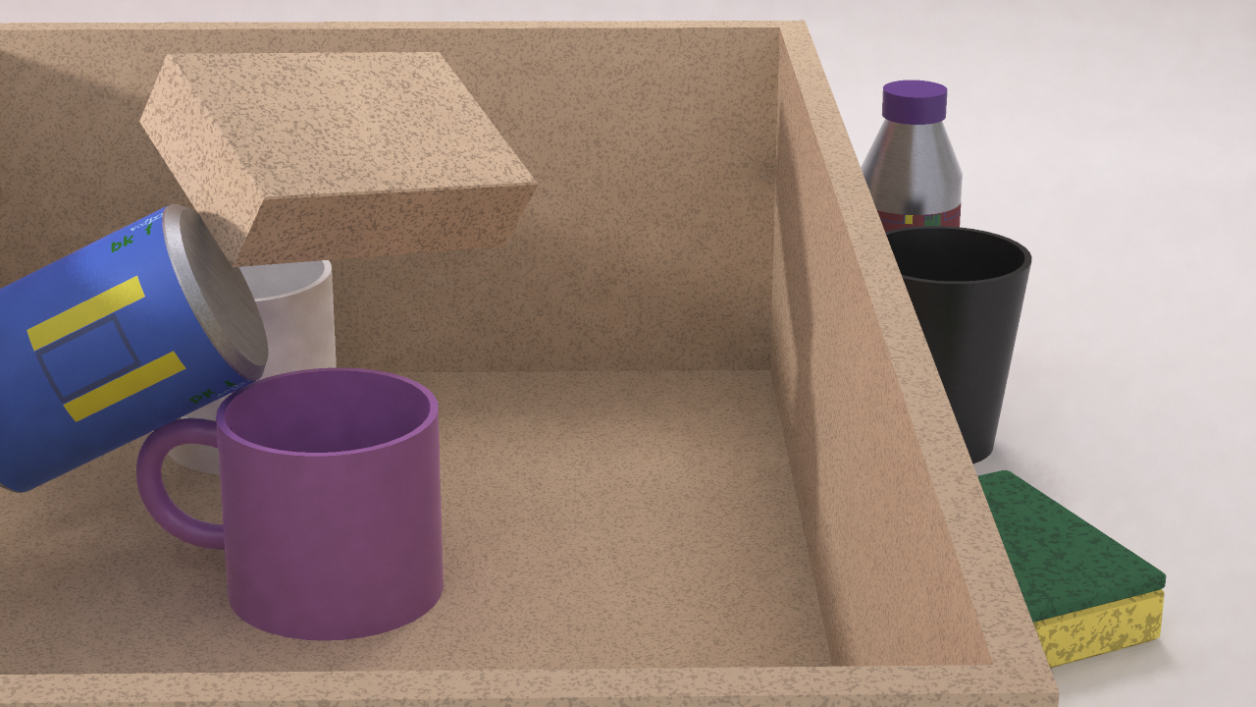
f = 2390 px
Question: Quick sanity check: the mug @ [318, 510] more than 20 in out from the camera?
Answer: Yes

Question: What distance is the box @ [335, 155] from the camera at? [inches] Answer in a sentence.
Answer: The box @ [335, 155] sits about 36.3 in away.

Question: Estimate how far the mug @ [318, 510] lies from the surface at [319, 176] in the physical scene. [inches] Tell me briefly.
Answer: roughly 5.1 in

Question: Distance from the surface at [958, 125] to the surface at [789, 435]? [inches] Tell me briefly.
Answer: 21.0 in or so.

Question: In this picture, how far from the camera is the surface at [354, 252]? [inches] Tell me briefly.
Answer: Roughly 36.9 in from the viewpoint.

